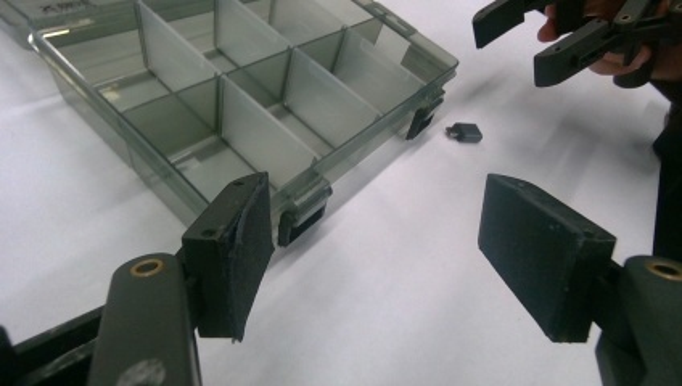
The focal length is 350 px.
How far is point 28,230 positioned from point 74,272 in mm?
27

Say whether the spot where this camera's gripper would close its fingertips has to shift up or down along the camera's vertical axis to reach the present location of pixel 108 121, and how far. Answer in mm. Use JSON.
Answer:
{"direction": "up", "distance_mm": 35}

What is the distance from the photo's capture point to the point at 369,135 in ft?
0.564

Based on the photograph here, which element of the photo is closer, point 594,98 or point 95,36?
point 95,36

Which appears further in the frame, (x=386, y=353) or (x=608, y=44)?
(x=608, y=44)

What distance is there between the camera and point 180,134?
0.167 m

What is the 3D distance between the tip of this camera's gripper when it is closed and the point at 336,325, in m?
0.064

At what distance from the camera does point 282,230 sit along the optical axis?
152mm

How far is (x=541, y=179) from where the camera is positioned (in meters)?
0.253

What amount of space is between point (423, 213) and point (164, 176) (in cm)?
13.6

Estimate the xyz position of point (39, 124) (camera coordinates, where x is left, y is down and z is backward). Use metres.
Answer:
(0.142, -0.032, -0.164)

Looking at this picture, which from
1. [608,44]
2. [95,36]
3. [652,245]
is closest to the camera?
[95,36]

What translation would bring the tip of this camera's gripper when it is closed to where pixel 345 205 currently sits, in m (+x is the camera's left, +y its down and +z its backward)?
(0.008, 0.000, -0.076)

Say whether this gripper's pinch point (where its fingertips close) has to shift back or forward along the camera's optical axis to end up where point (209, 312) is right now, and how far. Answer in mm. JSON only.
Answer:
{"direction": "back", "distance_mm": 50}

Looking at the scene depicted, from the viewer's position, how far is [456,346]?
159 mm

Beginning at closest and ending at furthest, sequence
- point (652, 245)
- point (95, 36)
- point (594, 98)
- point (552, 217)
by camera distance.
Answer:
point (552, 217), point (95, 36), point (652, 245), point (594, 98)

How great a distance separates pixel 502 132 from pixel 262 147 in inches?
7.79

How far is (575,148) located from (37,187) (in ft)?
1.175

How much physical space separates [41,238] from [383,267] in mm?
146

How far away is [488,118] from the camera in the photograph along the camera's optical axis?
0.919ft

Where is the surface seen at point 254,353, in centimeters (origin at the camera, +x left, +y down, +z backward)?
(3.3, 6.2, -13.5)

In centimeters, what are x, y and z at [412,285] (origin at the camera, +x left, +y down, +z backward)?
(-3.6, 4.6, -17.2)

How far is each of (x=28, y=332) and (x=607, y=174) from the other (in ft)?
1.208

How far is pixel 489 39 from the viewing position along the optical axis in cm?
25.7

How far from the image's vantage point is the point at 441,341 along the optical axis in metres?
0.159

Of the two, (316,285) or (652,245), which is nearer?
(316,285)

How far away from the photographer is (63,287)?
129 mm
